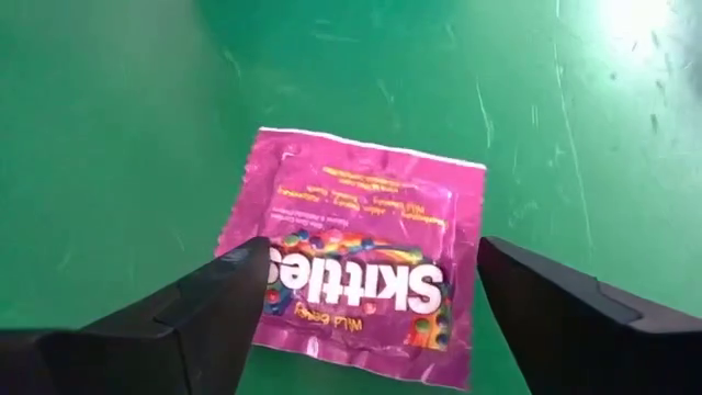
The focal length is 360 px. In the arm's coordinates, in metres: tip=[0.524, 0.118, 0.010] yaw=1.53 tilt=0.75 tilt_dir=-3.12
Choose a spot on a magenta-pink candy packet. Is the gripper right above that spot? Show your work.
Magenta-pink candy packet: pixel (368, 258)
Where the gripper would land: (382, 256)
Offset right in the picture ≈ -0.005 m
Offset up in the picture ≈ -0.001 m
Picture right, in the arm's axes = (cos(yaw), sin(yaw)) = (cos(1.53), sin(1.53)) = (0.041, 0.999)
Picture up, in the arm's axes = (-sin(yaw), cos(yaw)) = (-0.999, 0.041)
Move = offset right * picture right + offset up * picture up = -0.005 * (0.041, 0.999) + (-0.001) * (-0.999, 0.041) = (0.001, -0.005) m
Goal = tip + move = (0.524, 0.118) + (0.001, -0.005) = (0.525, 0.113) m
Length of the move = sqrt(0.001^2 + (-0.005)^2) = 0.005 m
Lined up (within 0.02 m)? 0.005 < 0.02, so yes
